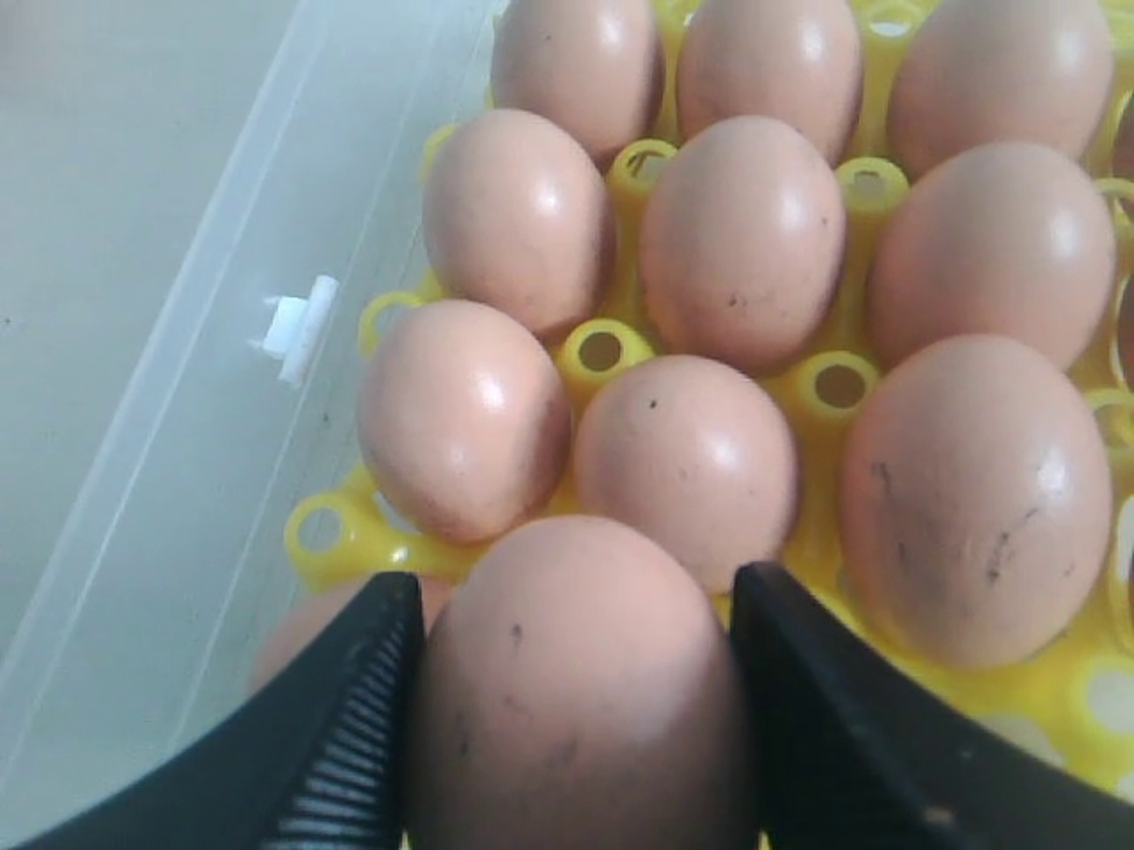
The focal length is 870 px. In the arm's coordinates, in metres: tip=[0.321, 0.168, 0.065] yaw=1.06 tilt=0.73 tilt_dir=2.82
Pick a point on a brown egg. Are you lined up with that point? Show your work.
Brown egg: at (580, 716)
Spot straight below the gripper: (575, 636)
Gap right in the picture: about 0.005 m
Gap up in the picture: about -0.011 m
Picture right, in the arm's axes = (cos(yaw), sin(yaw)) = (cos(1.06), sin(1.06)) = (0.489, 0.872)
Picture up, in the arm's axes = (-sin(yaw), cos(yaw)) = (-0.872, 0.489)
Move = gap right * picture right + gap up * picture up = 0.005 * (0.489, 0.872) + (-0.011) * (-0.872, 0.489) = (0.012, -0.001) m
Goal = tip + move = (0.321, 0.168) + (0.012, -0.001) = (0.333, 0.167) m
Length of the move = sqrt(0.012^2 + (-0.001)^2) = 0.012 m
Lined up (within 0.02 m)? 0.012 < 0.02, so yes
